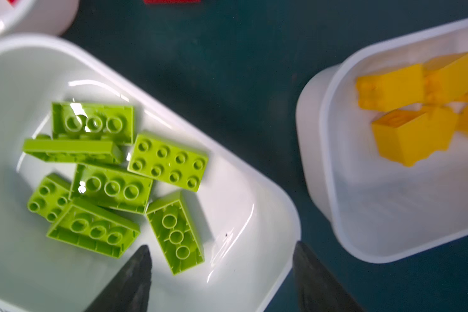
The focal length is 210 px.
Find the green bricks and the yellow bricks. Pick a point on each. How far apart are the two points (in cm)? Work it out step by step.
Green bricks: at (167, 162), depth ≈ 18.3 cm
Yellow bricks: at (411, 136), depth ≈ 19.8 cm
Offset in the image plane ≈ 22.5 cm
Depth offset = 19.8 - 18.3 = 1.5 cm
Total distance = sqrt(offset in the image plane^2 + depth offset^2) = sqrt(22.5^2 + 1.5^2) = 22.5 cm
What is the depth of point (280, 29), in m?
0.197
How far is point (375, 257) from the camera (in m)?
0.170
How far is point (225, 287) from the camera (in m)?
0.206
